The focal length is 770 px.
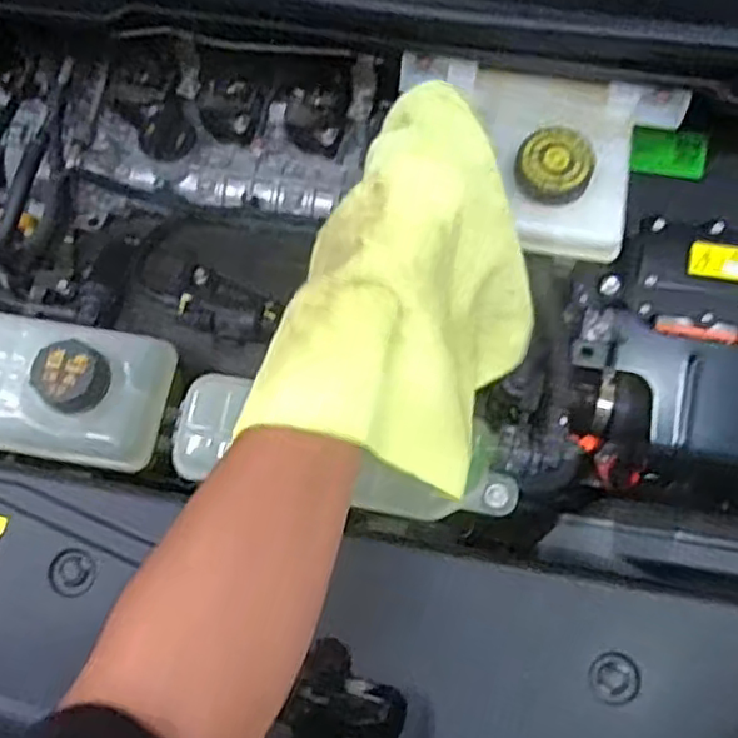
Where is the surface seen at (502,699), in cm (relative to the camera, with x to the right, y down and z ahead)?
(8.7, 21.7, 50.4)

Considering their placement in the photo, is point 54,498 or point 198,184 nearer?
point 54,498

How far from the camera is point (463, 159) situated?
43.5cm

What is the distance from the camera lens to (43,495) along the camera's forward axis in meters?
0.527

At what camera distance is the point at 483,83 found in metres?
0.561

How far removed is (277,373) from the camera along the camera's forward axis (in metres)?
0.392

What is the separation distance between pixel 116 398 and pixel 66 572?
139 mm

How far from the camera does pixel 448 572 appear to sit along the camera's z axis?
20.36 inches

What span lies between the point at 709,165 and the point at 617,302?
14.5cm

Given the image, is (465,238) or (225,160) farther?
(225,160)

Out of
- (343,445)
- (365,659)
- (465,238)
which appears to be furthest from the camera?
(365,659)

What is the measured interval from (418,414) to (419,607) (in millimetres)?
152

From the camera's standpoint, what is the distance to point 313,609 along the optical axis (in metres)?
0.368

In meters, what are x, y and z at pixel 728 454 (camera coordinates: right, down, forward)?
(0.289, 0.069, 0.617)

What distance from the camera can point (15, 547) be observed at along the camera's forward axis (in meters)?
0.522

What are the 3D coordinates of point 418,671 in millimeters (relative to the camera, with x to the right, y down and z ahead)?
(32, 198, 505)

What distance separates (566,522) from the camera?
573mm

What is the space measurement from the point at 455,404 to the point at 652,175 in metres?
0.339

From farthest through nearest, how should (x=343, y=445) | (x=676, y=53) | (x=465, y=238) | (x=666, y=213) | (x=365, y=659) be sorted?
(x=666, y=213) > (x=676, y=53) > (x=365, y=659) > (x=465, y=238) > (x=343, y=445)

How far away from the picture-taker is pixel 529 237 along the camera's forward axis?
0.531 meters

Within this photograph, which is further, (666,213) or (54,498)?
(666,213)

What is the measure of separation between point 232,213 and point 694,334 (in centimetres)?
43.3

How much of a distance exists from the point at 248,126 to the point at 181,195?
95 mm
